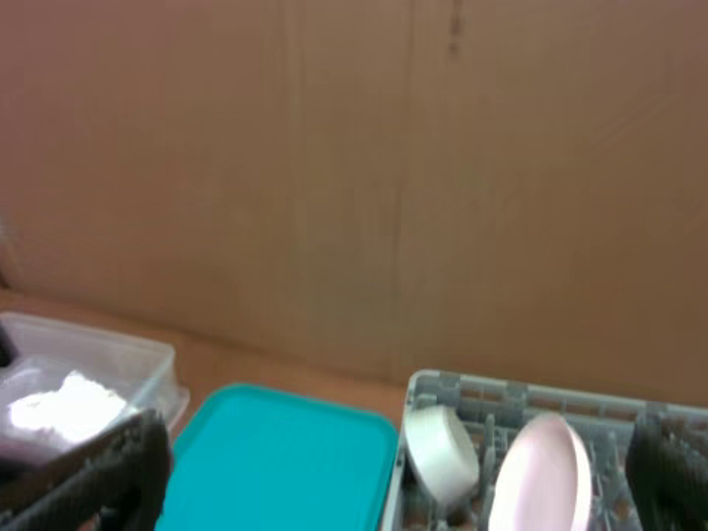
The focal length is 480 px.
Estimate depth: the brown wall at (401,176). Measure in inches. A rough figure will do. 24 in
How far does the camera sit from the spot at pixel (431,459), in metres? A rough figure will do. 0.54 m
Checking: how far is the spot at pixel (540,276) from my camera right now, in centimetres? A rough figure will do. 61 cm
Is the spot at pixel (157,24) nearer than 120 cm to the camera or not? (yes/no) yes
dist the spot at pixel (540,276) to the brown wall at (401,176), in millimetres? 226 mm
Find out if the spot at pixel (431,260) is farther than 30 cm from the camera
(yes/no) yes
